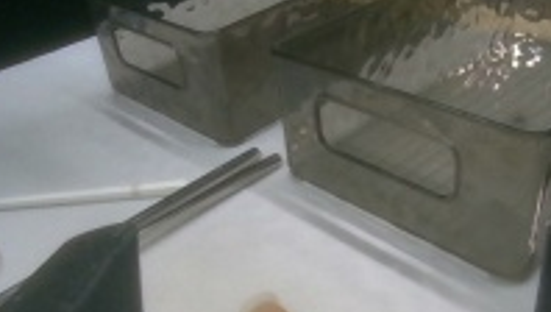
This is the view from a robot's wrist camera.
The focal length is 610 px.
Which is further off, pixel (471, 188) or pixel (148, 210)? Pixel (148, 210)
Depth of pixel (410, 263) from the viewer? 11.0 in
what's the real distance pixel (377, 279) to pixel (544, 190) 3.2 in
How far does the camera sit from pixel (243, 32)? 14.3 in
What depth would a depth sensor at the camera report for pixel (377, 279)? 10.8 in
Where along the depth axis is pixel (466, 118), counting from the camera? 9.4 in
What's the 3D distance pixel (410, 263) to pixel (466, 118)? 3.1 in
